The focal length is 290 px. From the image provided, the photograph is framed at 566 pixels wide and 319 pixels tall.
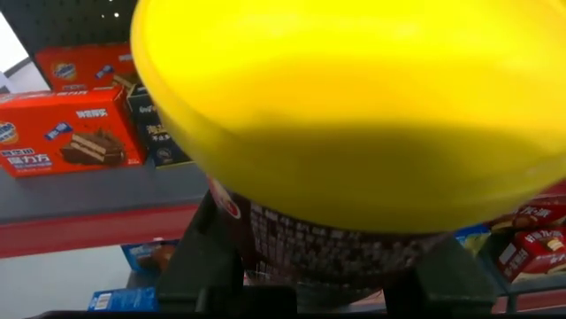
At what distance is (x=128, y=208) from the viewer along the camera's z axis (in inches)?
13.67

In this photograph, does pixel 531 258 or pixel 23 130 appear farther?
pixel 531 258

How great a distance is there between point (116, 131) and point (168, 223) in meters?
0.130

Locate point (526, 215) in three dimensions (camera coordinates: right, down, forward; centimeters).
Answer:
(58.9, 12.4, 69.0)

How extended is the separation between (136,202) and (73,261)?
1.107 meters

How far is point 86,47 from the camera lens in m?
0.467

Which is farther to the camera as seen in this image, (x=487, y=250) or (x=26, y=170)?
(x=487, y=250)

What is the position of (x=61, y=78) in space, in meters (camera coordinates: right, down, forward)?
(-0.365, -0.142, 0.483)

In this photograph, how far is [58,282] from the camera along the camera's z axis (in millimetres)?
1122

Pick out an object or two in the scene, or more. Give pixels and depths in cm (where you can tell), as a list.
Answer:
- big yellow lid [355,105]
- grey shelf [105,191]: 36.3 cm

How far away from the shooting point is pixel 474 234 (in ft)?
2.002

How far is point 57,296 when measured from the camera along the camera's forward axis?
3.568 ft

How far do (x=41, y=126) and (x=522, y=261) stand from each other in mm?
878

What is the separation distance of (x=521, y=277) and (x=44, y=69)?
3.319 ft

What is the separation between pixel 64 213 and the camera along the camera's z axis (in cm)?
34.2

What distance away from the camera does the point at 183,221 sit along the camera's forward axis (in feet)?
1.149

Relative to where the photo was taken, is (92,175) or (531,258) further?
(531,258)

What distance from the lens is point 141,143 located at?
38.6cm
